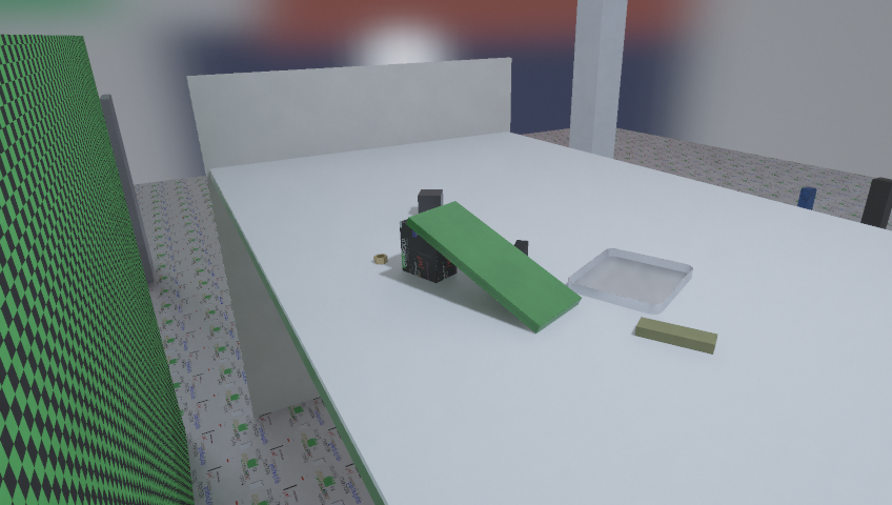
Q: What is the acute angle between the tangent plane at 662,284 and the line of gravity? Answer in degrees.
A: around 90 degrees
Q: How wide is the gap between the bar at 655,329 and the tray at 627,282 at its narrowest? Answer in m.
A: around 0.036 m
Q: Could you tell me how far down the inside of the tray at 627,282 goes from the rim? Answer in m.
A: around 0.013 m
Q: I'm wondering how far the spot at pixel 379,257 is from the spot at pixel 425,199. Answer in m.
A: around 0.221 m
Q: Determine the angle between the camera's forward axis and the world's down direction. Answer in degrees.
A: around 68 degrees
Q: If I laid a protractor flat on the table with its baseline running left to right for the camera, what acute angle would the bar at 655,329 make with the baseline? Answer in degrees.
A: around 31 degrees
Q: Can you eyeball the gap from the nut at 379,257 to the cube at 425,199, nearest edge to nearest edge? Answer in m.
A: around 0.210 m
